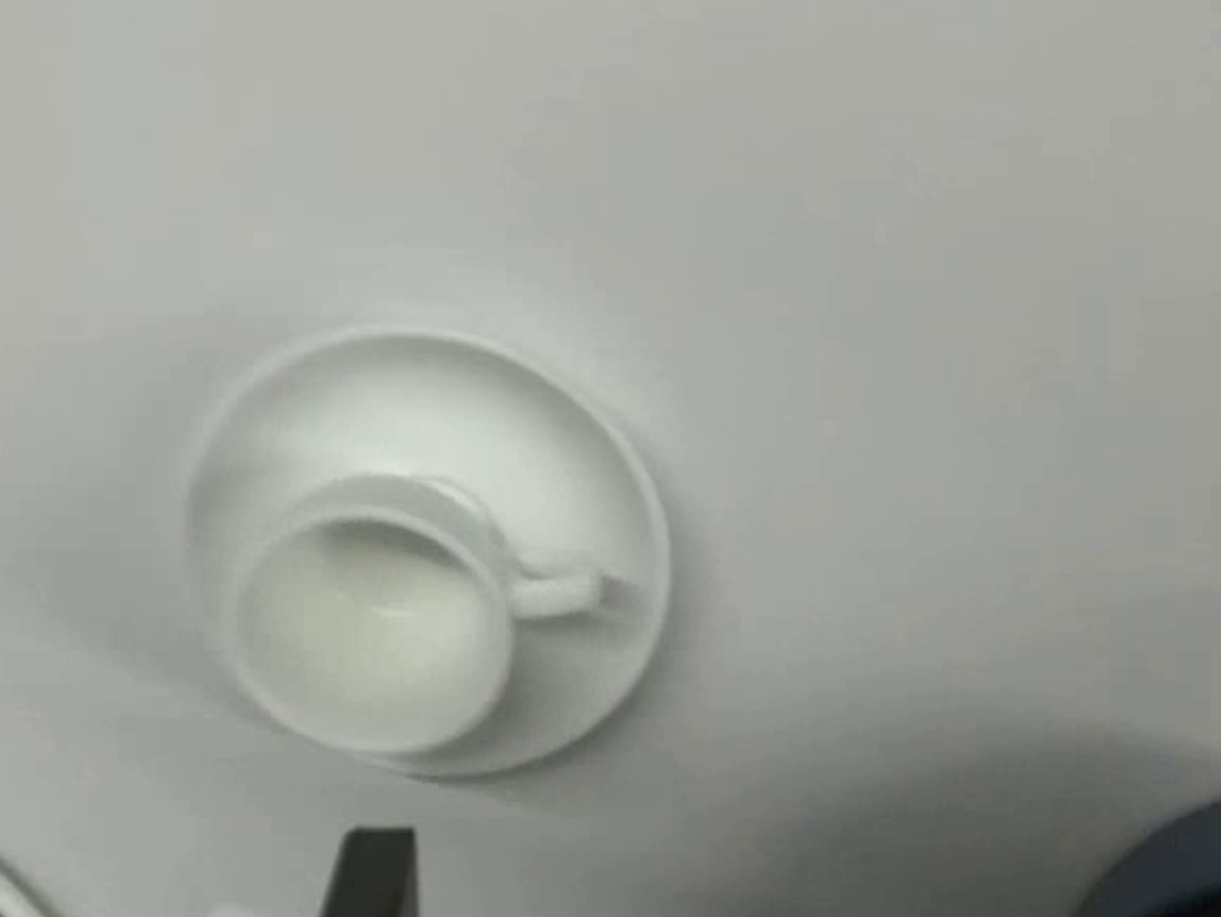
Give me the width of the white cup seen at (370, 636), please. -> ~7.0 cm
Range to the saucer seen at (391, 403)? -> ~37.2 cm
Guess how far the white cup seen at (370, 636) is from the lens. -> ~37.3 cm
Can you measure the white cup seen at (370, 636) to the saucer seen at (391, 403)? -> ~5.7 cm
